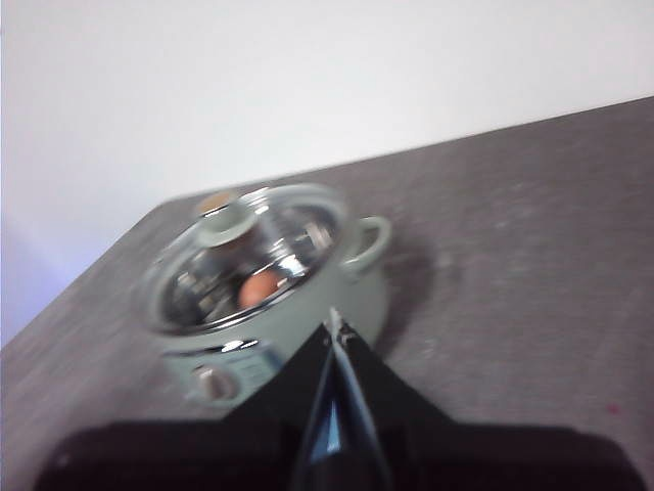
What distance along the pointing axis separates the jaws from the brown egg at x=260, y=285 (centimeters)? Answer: 33.3 centimeters
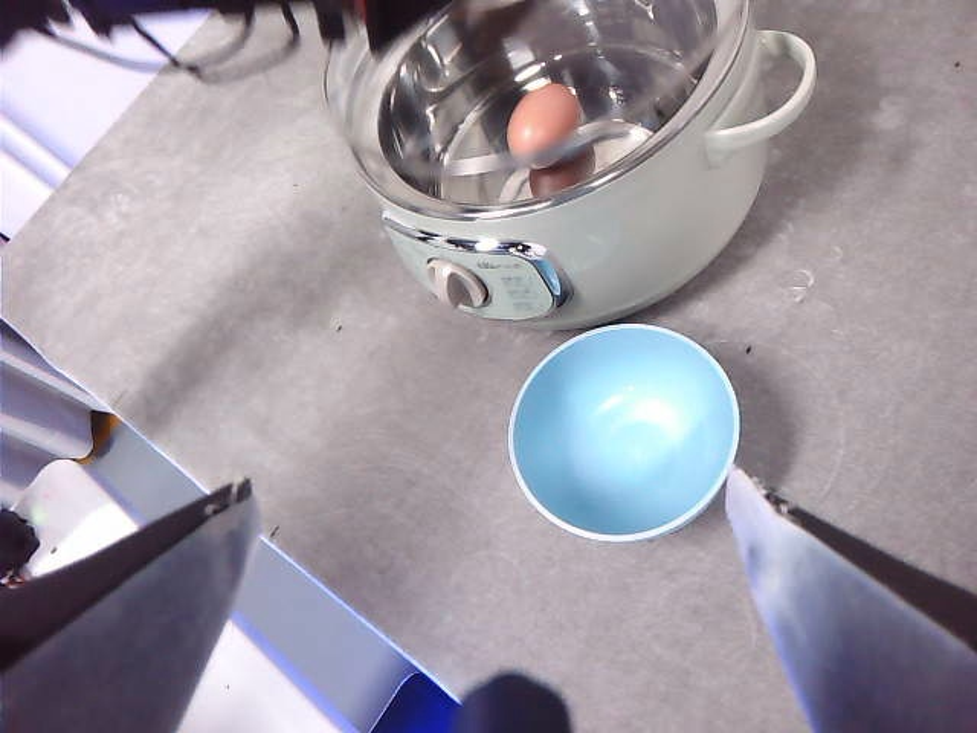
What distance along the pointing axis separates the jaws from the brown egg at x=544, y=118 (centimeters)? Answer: 34.2 centimeters
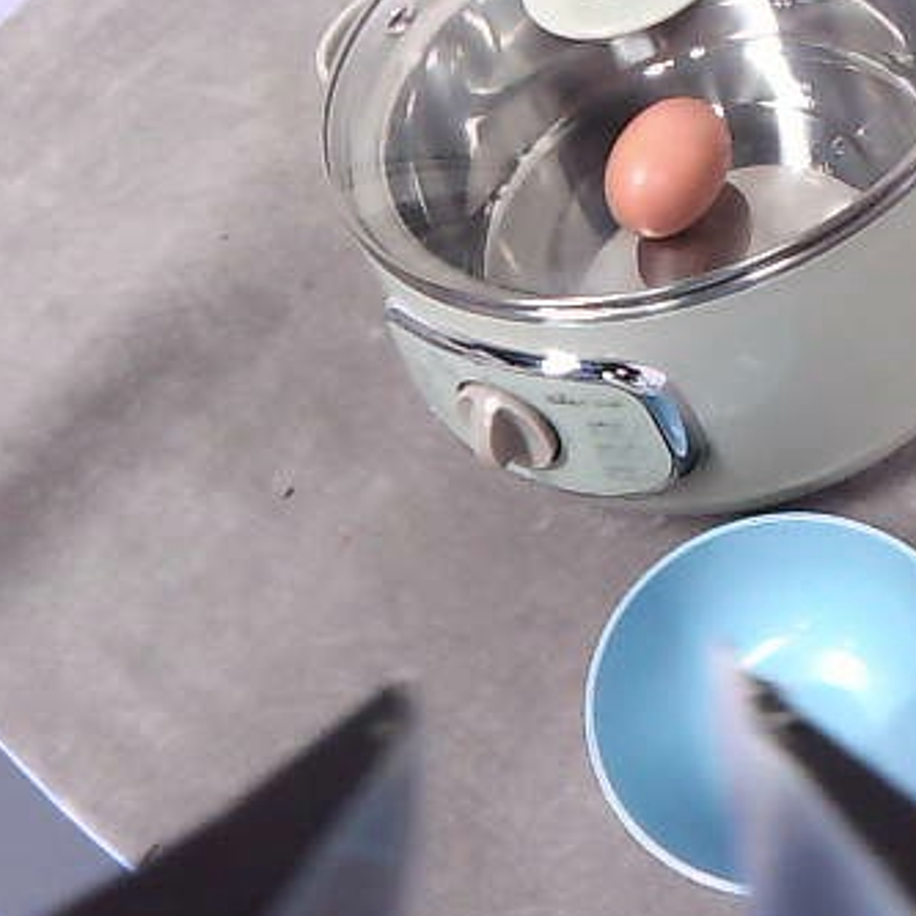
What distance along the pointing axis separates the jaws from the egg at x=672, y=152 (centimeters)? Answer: 35.0 centimeters
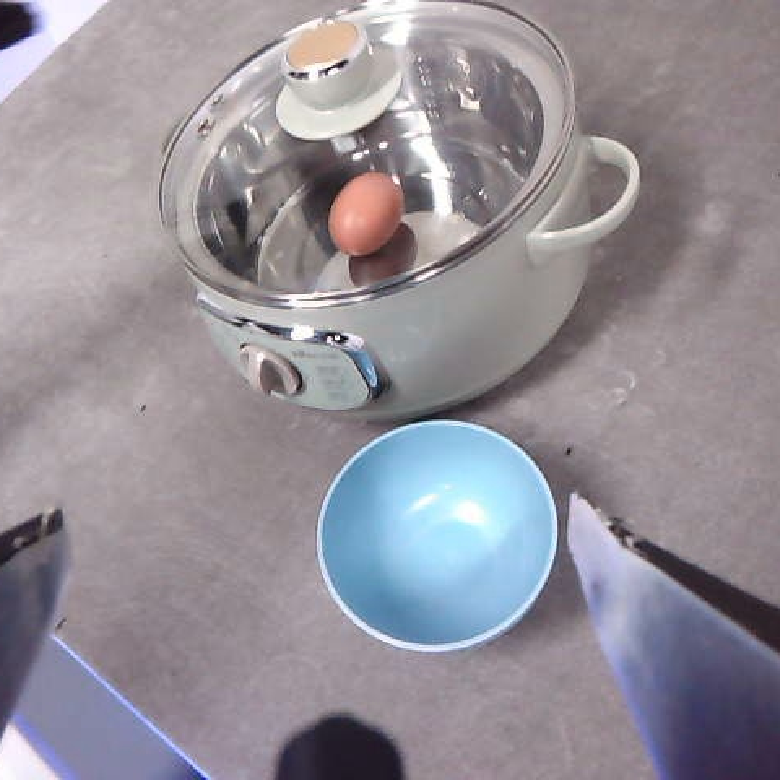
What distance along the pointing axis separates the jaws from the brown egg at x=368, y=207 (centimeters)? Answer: 34.5 centimeters
